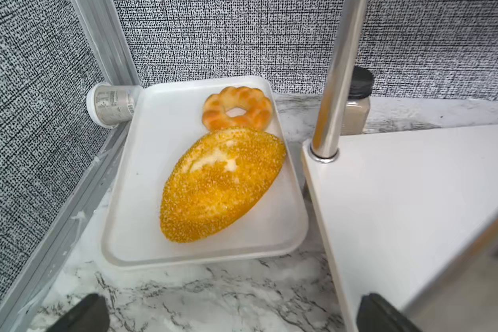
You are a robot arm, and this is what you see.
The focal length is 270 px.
To place the tipped bottle at the bread loaf, which direction across the image would it travel, left or right?
A. right
B. left
Answer: A. right
Without touching the camera, which way should the white tray at (127, 180) be moved sideways so that it's centred horizontally in the frame?
A. right
B. left
Answer: A. right
From the tipped bottle, which vertical direction in the image leads to the bread loaf? Select up or down.
A. down
B. up
Answer: A. down
To reach the white tray at (127, 180) in this image, which way should the tipped bottle go vertically?
A. up
B. down
Answer: B. down
To be at the bread loaf, must the tipped bottle go farther from the camera or closer to it?
A. closer
B. farther
Answer: A. closer
